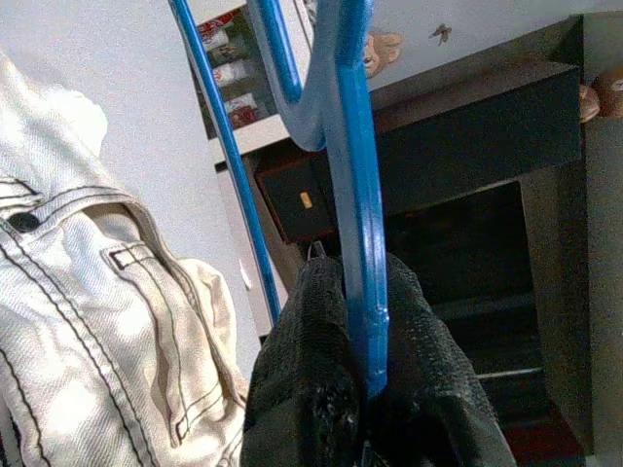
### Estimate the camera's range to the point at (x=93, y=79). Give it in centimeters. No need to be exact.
34 cm.

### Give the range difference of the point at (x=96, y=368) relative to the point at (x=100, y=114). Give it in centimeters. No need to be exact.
-16 cm.

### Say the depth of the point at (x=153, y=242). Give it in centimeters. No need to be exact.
20 cm.

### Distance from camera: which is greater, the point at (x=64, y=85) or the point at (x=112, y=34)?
The point at (x=112, y=34).

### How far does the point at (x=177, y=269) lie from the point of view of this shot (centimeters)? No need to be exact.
20 cm.

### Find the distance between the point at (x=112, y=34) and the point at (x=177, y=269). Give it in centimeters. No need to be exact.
32 cm.

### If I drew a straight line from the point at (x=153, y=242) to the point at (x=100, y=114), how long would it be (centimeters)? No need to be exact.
15 cm.

